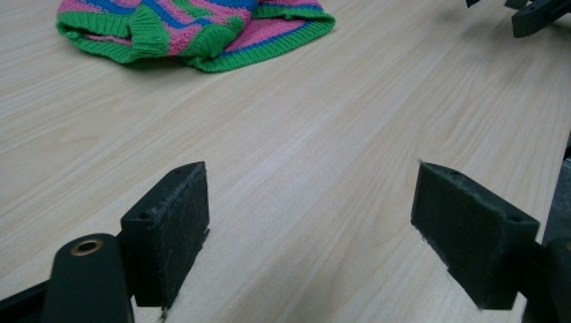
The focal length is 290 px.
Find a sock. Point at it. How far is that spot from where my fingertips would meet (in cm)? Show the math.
Where the fingertips would meet: at (310, 181), depth ≈ 11.4 cm
Sock: at (195, 31), depth ≈ 21.4 cm
Forward = object depth − fingertip depth = 21.4 − 11.4 = 10.0 cm
Right of the fingertips ≈ -7.5 cm
Down from the fingertips ≈ -10.3 cm
Total distance = √(forward² + right² + down²) = √(10.0² + (-7.5)² + (-10.3)²) = 16.2 cm
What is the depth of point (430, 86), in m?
0.23
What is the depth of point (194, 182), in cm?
8.4
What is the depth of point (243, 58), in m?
0.24
